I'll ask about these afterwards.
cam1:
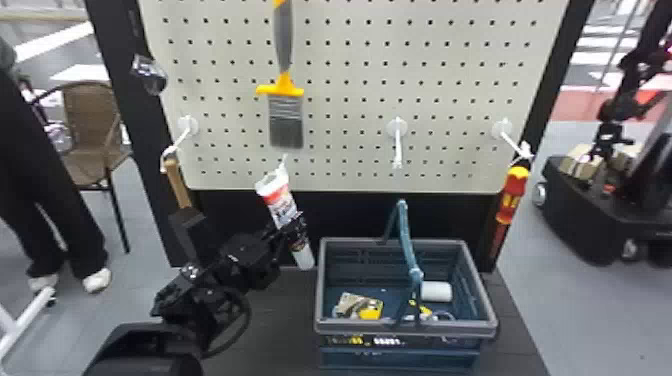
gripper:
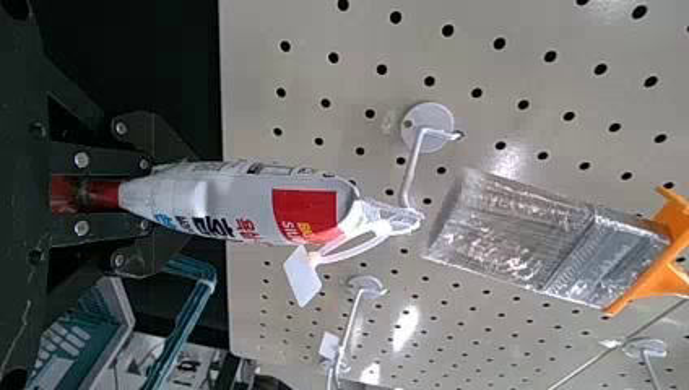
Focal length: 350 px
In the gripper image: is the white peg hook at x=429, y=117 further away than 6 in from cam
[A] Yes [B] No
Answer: A
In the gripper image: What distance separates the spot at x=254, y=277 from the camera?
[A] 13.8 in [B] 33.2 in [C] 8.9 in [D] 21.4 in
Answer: A
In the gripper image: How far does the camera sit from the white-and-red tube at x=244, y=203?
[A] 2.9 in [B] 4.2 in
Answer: B
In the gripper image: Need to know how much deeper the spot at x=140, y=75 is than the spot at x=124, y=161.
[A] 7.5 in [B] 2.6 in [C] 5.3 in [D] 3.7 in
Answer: C
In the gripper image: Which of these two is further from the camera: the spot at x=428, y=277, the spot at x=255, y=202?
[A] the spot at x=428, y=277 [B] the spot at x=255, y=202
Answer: A
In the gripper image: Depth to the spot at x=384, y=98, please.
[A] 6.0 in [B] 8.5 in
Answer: B
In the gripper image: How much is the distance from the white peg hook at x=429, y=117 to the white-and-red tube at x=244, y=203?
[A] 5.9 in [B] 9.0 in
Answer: A
